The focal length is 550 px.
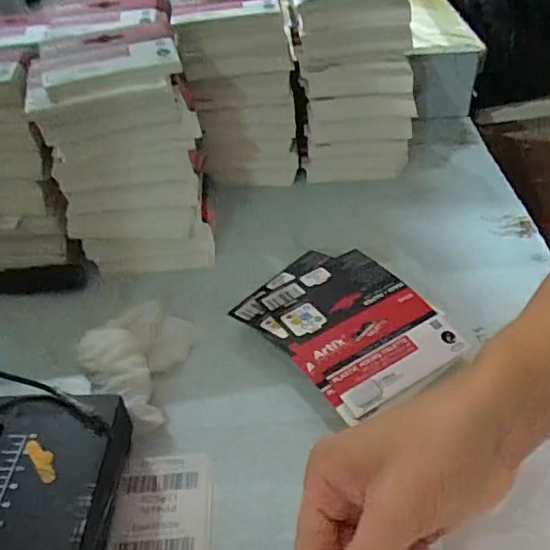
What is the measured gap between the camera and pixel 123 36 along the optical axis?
16.75 inches

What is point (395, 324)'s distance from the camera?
39.0cm

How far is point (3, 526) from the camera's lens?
278mm

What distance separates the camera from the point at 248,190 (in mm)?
573

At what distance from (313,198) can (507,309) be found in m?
0.22

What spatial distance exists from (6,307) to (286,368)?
244 mm

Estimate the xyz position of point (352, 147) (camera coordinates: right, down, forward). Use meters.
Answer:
(0.079, -0.129, 0.555)

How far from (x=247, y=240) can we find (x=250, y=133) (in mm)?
117

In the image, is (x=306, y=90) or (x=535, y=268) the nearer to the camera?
(x=535, y=268)

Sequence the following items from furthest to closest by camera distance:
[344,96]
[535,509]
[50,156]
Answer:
[344,96] → [50,156] → [535,509]

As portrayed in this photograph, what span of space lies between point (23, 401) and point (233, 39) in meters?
0.35

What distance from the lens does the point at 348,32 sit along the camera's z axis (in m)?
0.50

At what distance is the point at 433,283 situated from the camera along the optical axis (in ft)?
1.52

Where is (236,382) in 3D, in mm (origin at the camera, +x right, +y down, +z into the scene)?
(-28, 78, 397)

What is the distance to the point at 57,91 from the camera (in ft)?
1.27

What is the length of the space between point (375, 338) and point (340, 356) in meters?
0.03

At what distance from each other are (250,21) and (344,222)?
20.3 centimetres

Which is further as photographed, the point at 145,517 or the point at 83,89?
the point at 83,89

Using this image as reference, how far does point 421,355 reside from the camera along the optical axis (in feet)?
1.22

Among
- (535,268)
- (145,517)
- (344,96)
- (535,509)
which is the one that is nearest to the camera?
(535,509)

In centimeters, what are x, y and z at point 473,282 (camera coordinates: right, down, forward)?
(16.8, 0.6, 46.1)

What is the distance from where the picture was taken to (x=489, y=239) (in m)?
0.51

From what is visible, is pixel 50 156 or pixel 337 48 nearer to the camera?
pixel 50 156
